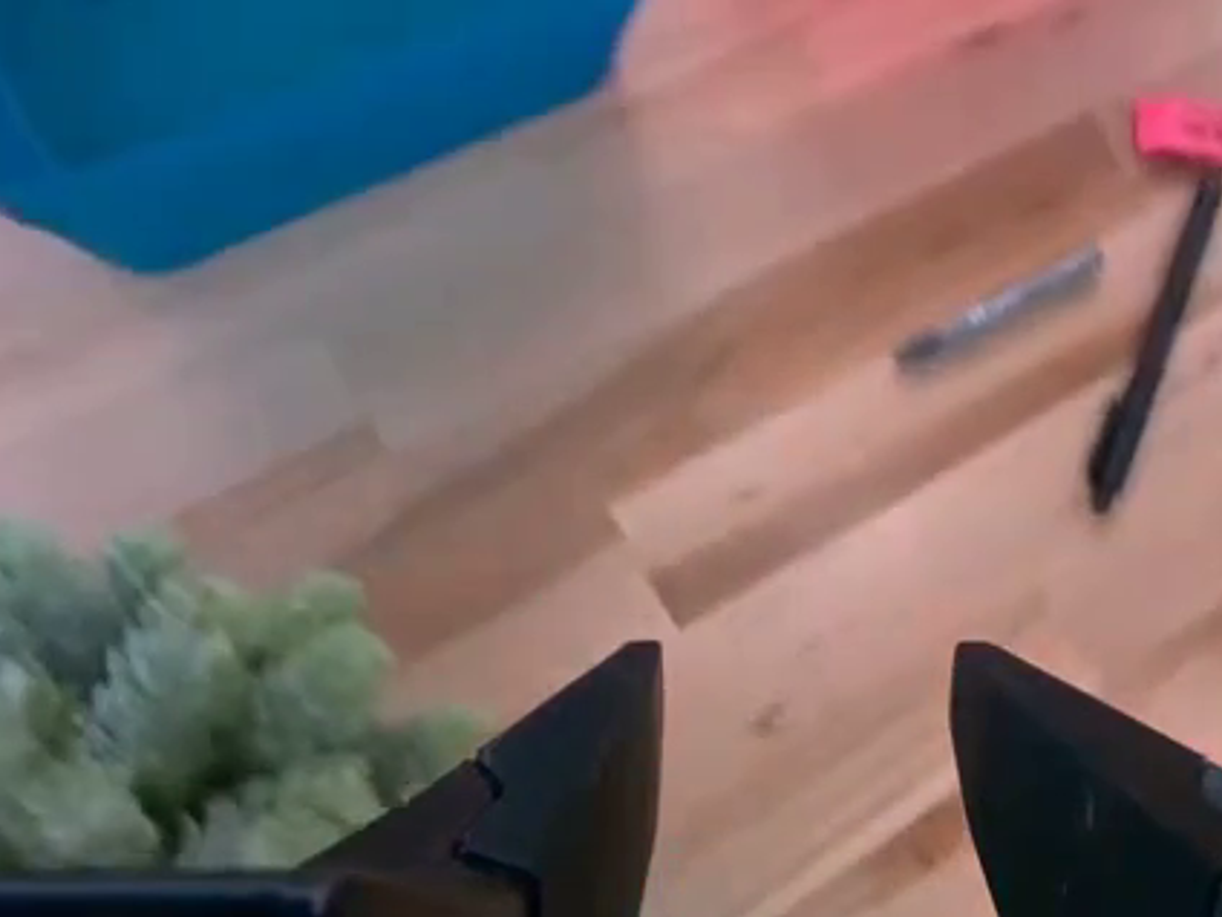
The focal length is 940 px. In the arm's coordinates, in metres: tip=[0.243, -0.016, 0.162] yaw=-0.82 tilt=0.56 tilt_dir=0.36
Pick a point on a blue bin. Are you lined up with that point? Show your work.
Blue bin: pixel (260, 134)
Where the gripper would land: (640, 687)
Offset right in the image ≈ -0.101 m
Offset up in the image ≈ 0.132 m
Image right, in the arm's axes = (cos(yaw), sin(yaw)) = (cos(-0.82), sin(-0.82)) = (0.682, -0.731)
Image up, in the arm's axes = (-sin(yaw), cos(yaw)) = (0.731, 0.682)
Move = offset right × image right + offset up × image up = -0.101 × (0.682, -0.731) + 0.132 × (0.731, 0.682) = (0.028, 0.164) m
Target = tip + move = (0.243, -0.016) + (0.028, 0.164) = (0.271, 0.148) m
Distance to move = √(0.028² + 0.164²) = 0.166 m
Lined up (within 0.02 m)? 0.166 ≥ 0.02, so no
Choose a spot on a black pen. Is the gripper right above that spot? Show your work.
Black pen: pixel (1125, 419)
Where the gripper would land: (640, 687)
Offset right in the image ≈ 0.166 m
Offset up in the image ≈ 0.090 m
Image right, in the arm's axes = (cos(yaw), sin(yaw)) = (cos(-0.82), sin(-0.82)) = (0.682, -0.731)
Image up, in the arm's axes = (-sin(yaw), cos(yaw)) = (0.731, 0.682)
Move = offset right × image right + offset up × image up = 0.166 × (0.682, -0.731) + 0.090 × (0.731, 0.682) = (0.179, -0.060) m
Target = tip + move = (0.243, -0.016) + (0.179, -0.060) = (0.422, -0.076) m
Distance to move = √(0.179² + (-0.060)²) = 0.189 m
Lined up (within 0.02 m)? 0.189 ≥ 0.02, so no
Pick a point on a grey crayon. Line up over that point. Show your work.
Grey crayon: pixel (940, 344)
Where the gripper would land: (640, 687)
Offset right in the image ≈ 0.100 m
Offset up in the image ≈ 0.113 m
Image right, in the arm's axes = (cos(yaw), sin(yaw)) = (cos(-0.82), sin(-0.82)) = (0.682, -0.731)
Image up, in the arm's axes = (-sin(yaw), cos(yaw)) = (0.731, 0.682)
Move = offset right × image right + offset up × image up = 0.100 × (0.682, -0.731) + 0.113 × (0.731, 0.682) = (0.151, 0.004) m
Target = tip + move = (0.243, -0.016) + (0.151, 0.004) = (0.394, -0.012) m
Distance to move = √(0.151² + 0.004²) = 0.151 m
Lined up before moving (within 0.02 m)? 0.151 ≥ 0.02, so no
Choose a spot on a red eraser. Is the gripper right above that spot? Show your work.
Red eraser: pixel (1188, 131)
Where the gripper would land: (640, 687)
Offset right in the image ≈ 0.202 m
Offset up in the image ≈ 0.204 m
Image right, in the arm's axes = (cos(yaw), sin(yaw)) = (cos(-0.82), sin(-0.82)) = (0.682, -0.731)
Image up, in the arm's axes = (-sin(yaw), cos(yaw)) = (0.731, 0.682)
Move = offset right × image right + offset up × image up = 0.202 × (0.682, -0.731) + 0.204 × (0.731, 0.682) = (0.287, -0.009) m
Target = tip + move = (0.243, -0.016) + (0.287, -0.009) = (0.530, -0.025) m
Distance to move = √(0.287² + (-0.009)²) = 0.287 m
Lined up (within 0.02 m)? 0.287 ≥ 0.02, so no
